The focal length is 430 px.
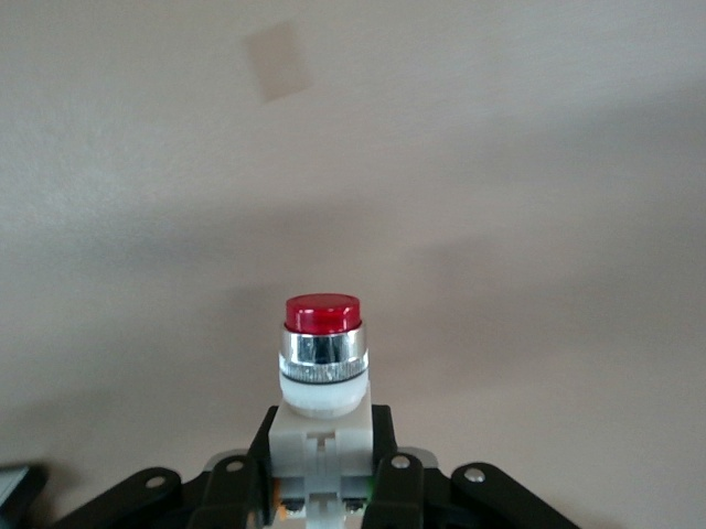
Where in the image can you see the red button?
(322, 369)

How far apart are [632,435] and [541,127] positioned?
0.595 feet

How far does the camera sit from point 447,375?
230 millimetres

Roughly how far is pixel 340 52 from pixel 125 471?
254mm

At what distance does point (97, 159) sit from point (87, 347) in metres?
0.099

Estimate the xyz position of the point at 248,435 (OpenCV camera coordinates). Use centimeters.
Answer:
(-6.0, 9.4, 23.9)

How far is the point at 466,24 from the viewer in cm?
18.5

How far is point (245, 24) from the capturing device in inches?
7.27

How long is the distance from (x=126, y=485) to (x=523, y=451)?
0.692ft

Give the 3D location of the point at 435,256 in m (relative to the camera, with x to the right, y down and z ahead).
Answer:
(0.039, -0.006, 0.212)

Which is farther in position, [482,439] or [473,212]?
[482,439]

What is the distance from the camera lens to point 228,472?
0.113 meters

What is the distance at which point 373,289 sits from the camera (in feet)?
0.711

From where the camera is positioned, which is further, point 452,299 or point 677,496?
point 677,496

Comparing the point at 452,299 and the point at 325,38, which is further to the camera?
the point at 452,299

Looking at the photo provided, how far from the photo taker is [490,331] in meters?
0.223

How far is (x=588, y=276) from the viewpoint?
21.6 cm

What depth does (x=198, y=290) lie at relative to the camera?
21.6cm
